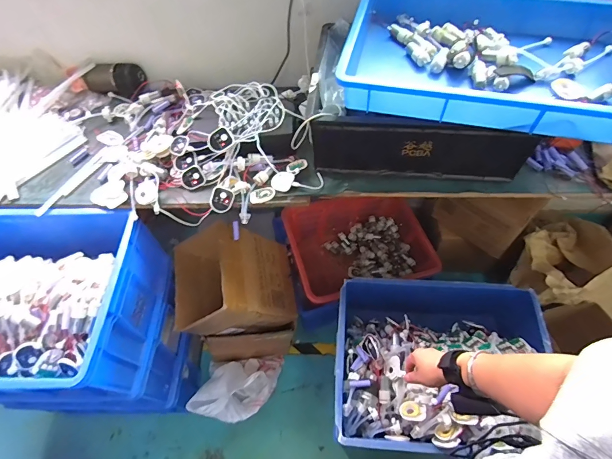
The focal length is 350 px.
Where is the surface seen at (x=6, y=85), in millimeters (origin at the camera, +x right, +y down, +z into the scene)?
(-882, -425, 1065)

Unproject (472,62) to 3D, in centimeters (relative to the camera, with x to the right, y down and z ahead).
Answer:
(35.6, -35.8, 74.9)

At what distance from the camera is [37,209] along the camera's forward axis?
0.91m

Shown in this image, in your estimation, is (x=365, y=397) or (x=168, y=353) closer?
(x=365, y=397)

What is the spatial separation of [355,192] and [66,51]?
98.8cm

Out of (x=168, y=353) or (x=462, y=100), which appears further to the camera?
(x=168, y=353)

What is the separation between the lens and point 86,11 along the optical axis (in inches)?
39.02

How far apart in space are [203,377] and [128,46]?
117.4 centimetres

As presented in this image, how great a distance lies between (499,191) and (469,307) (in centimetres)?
40.5

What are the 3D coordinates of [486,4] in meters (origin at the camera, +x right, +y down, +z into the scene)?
(0.410, -0.510, 0.792)

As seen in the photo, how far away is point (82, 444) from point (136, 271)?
2.758 feet

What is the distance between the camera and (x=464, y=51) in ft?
2.37

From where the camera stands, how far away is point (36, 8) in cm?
100.8

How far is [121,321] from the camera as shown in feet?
2.71

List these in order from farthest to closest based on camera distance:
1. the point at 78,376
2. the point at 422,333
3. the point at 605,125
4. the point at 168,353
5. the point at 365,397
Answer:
the point at 168,353 → the point at 422,333 → the point at 365,397 → the point at 78,376 → the point at 605,125

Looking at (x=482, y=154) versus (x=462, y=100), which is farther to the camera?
(x=482, y=154)

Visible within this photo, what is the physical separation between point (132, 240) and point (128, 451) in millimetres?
858

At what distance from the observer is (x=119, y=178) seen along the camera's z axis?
920 millimetres

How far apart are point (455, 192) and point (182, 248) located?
0.88 m

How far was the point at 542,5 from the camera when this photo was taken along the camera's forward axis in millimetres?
743

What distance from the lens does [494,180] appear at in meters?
0.81

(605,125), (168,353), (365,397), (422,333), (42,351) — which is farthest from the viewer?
(168,353)

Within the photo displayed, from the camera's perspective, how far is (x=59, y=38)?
3.484 ft
